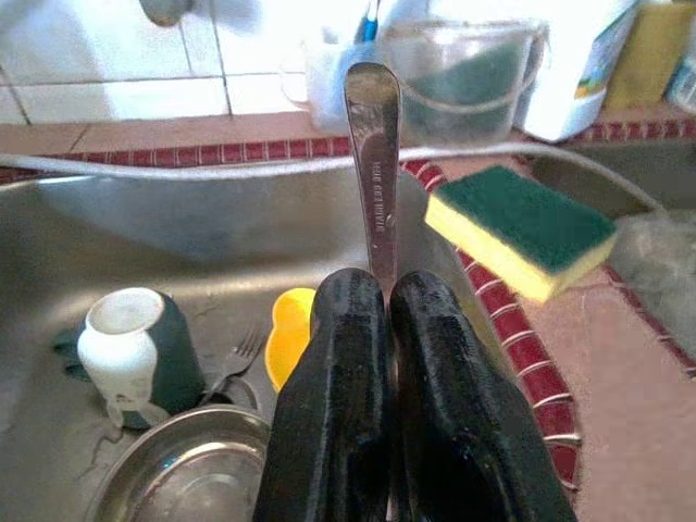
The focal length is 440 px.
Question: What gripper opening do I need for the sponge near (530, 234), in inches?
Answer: 3.9

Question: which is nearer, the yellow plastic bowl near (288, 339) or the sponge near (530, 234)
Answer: sponge

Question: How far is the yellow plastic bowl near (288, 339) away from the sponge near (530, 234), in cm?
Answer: 20.3

